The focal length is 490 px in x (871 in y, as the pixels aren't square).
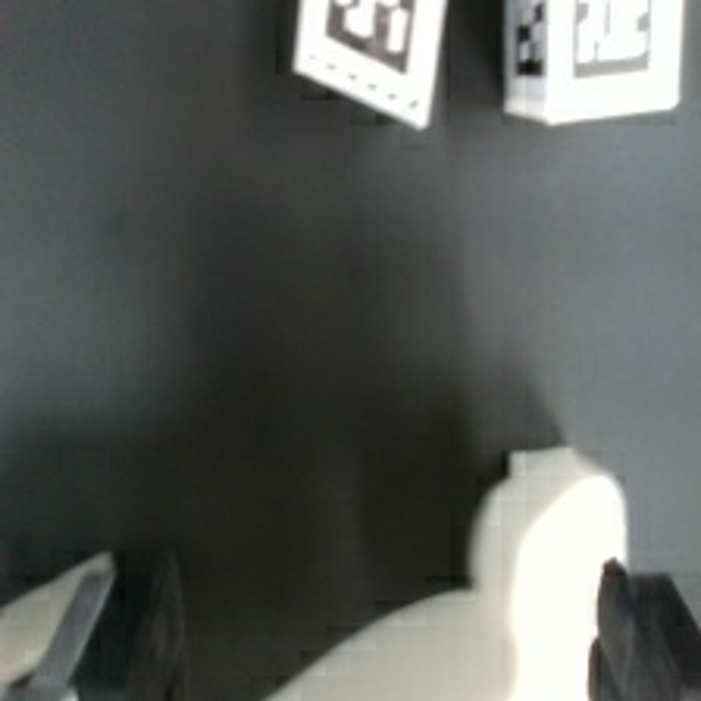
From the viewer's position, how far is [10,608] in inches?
5.82

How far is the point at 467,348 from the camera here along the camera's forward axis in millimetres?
157

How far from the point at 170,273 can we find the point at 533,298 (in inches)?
4.37

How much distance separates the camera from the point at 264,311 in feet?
0.495

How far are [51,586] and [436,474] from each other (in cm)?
12.4

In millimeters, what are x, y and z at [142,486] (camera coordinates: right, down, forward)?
(-68, 25, 157)

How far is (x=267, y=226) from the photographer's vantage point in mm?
147

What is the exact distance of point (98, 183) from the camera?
14.2cm

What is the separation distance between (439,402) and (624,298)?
0.061 meters

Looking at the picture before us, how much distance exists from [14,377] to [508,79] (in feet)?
0.507

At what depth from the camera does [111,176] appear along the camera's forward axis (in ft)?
0.465

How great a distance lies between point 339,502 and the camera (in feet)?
0.534

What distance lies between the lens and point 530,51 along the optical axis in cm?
12.7

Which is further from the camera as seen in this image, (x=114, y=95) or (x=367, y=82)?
(x=114, y=95)

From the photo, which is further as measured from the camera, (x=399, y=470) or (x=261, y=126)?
(x=399, y=470)

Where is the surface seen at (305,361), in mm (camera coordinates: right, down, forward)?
(-16, 3, 154)

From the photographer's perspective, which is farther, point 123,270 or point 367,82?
point 123,270

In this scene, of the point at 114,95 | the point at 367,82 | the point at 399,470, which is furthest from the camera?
the point at 399,470

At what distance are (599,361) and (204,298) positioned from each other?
125 millimetres

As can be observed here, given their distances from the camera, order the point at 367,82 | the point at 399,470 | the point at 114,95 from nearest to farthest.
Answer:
the point at 367,82, the point at 114,95, the point at 399,470

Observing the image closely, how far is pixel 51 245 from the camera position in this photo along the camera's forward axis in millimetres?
144

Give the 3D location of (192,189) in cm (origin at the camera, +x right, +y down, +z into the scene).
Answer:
(-4.7, -2.5, 14.4)

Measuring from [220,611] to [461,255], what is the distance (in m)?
0.103
